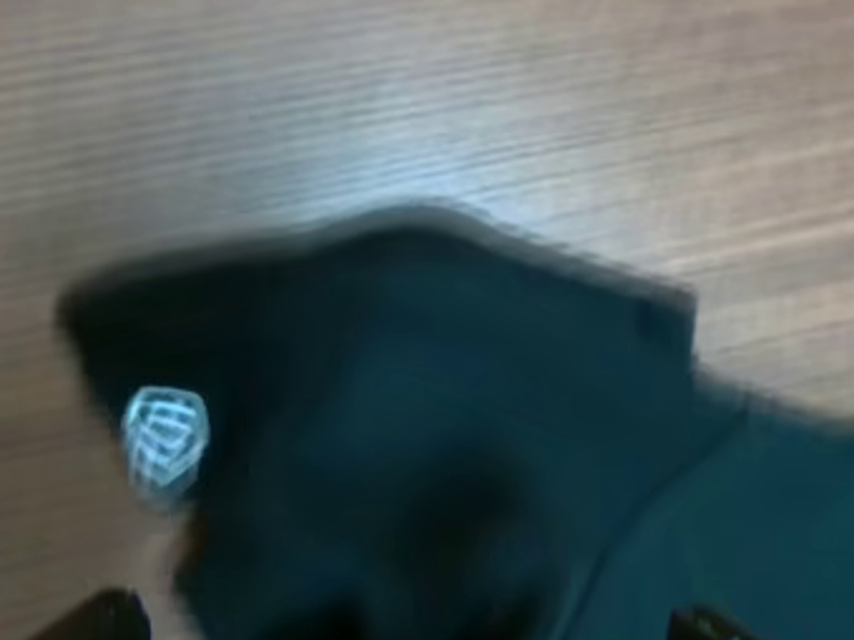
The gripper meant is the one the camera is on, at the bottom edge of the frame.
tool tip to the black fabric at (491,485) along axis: 0.090 metres.
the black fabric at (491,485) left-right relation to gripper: Right.
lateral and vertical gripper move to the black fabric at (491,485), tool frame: 0.019 metres to the right; 0.043 metres down.
